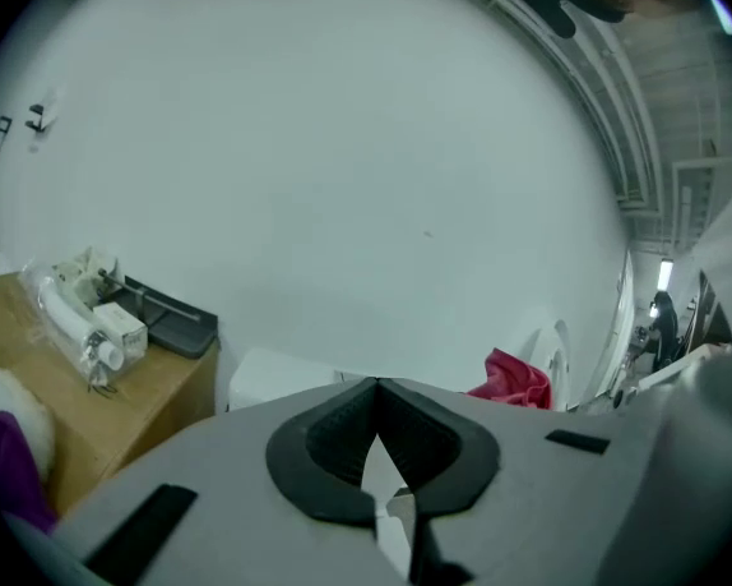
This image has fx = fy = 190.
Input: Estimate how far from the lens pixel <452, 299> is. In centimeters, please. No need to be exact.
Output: Pixel <452, 299> is at a depth of 52 centimeters.
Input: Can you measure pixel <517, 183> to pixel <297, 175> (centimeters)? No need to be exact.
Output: Measured in 3D, the distance from pixel <517, 183> to pixel <297, 175> is 71 centimeters.
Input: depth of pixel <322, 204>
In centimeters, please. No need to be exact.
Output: In this image, the depth of pixel <322, 204> is roughly 39 centimeters.
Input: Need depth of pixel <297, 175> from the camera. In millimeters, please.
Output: The estimated depth of pixel <297, 175> from the camera is 366 millimeters.
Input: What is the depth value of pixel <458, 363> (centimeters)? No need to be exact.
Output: Seen from the camera, pixel <458, 363> lies at a depth of 57 centimeters.
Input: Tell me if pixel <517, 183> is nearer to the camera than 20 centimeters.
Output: no
